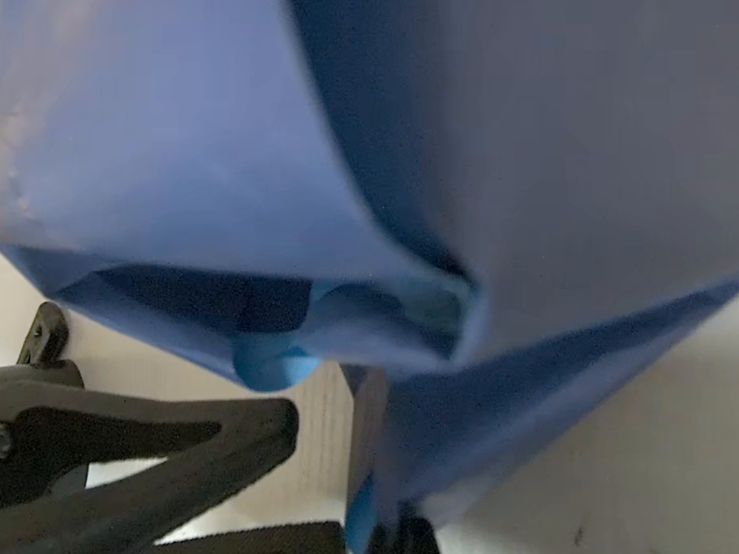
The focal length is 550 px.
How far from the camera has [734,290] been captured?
8.0 cm

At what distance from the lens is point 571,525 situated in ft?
0.334

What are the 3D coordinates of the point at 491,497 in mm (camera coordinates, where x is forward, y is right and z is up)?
(115, 26, -43)

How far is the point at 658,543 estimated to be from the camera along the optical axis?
3.57 inches

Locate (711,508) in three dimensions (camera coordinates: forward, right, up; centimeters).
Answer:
(8.5, 5.4, -3.4)

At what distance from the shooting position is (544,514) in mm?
106

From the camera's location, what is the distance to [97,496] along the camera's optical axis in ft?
0.372

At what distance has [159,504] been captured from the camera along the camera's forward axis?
117 mm

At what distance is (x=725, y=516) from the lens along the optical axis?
0.083 m

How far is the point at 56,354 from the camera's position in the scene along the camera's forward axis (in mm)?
347

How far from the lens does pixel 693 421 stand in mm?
86
